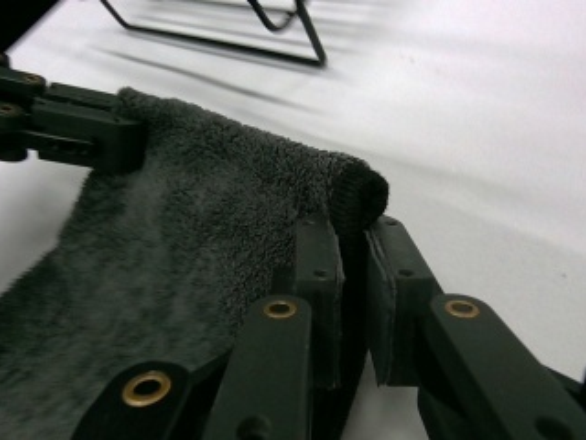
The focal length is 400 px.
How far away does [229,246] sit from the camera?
0.427 feet

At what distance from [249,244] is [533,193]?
3.73 inches

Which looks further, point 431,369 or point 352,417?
point 352,417

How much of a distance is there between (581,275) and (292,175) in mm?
89

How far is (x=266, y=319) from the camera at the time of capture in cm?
6.6

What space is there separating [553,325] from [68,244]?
7.31 inches

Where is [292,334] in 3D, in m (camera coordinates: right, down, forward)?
(0.000, 0.018, 0.062)

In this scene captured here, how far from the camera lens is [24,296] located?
6.84 inches

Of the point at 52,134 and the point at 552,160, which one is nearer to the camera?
the point at 552,160

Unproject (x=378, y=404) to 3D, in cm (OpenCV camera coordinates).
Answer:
(2.4, 5.2, 11.0)

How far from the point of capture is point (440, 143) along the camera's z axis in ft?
0.499

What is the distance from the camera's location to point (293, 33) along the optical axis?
0.225 m

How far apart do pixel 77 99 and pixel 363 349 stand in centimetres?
15.5

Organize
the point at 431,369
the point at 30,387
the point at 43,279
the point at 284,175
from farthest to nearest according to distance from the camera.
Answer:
the point at 43,279 > the point at 30,387 > the point at 284,175 > the point at 431,369

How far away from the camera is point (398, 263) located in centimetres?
7.9

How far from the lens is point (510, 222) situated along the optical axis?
0.127m

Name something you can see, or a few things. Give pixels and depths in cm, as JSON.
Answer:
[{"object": "towel", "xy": [189, 241], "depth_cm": 14.7}]

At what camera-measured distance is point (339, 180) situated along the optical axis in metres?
0.095
